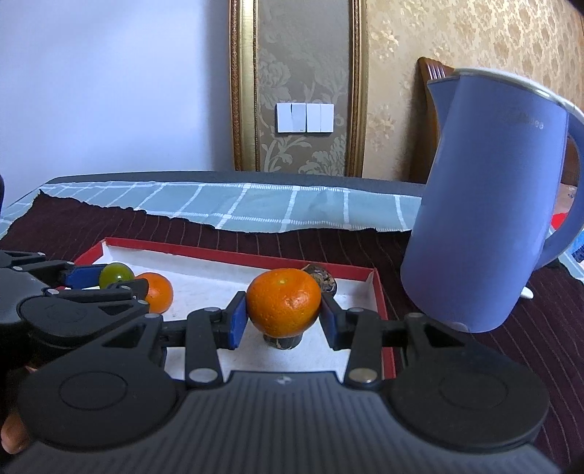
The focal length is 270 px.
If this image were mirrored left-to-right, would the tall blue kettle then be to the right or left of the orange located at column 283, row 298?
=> left
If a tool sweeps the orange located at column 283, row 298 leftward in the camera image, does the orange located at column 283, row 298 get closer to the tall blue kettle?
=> no
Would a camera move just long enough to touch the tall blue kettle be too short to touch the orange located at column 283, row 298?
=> no
